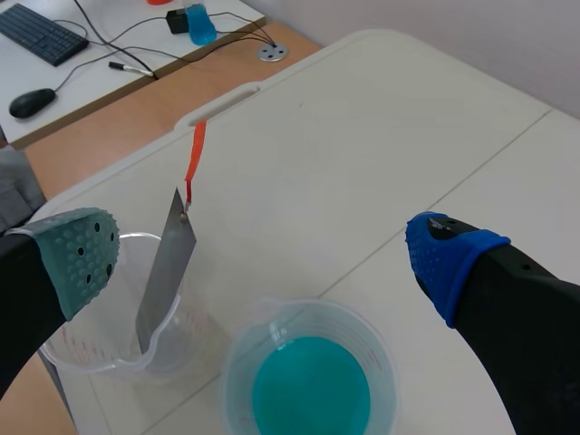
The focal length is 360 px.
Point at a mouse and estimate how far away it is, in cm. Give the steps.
Pixel: (32, 101)
Endpoints: (12, 115), (51, 89)
Apparent size = sqrt((51 - 12)^2 + (115 - 89)^2) = 47 px
Physical size ≈ 10.2 cm
Depth = focal length * physical size / apparent size = 360 * 10.2 / 47 = 78.1 cm
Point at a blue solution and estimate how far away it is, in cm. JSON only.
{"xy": [309, 389], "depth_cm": 24.6}
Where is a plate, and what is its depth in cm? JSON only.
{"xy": [166, 272], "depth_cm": 22.4}
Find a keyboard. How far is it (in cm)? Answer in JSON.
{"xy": [38, 32], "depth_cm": 97.1}
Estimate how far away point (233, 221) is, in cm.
35.1
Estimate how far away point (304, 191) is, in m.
0.363
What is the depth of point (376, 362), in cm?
20.8
